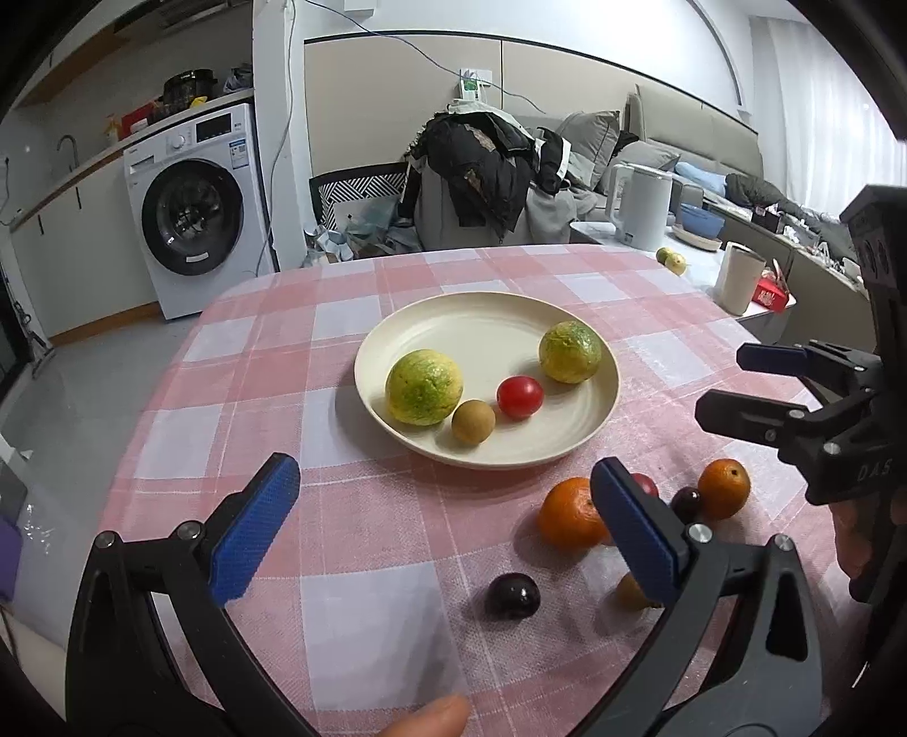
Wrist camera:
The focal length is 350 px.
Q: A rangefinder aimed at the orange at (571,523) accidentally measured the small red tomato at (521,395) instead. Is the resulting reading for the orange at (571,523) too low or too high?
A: too high
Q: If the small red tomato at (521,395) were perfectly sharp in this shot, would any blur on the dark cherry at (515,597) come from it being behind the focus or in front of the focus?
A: in front of the focus
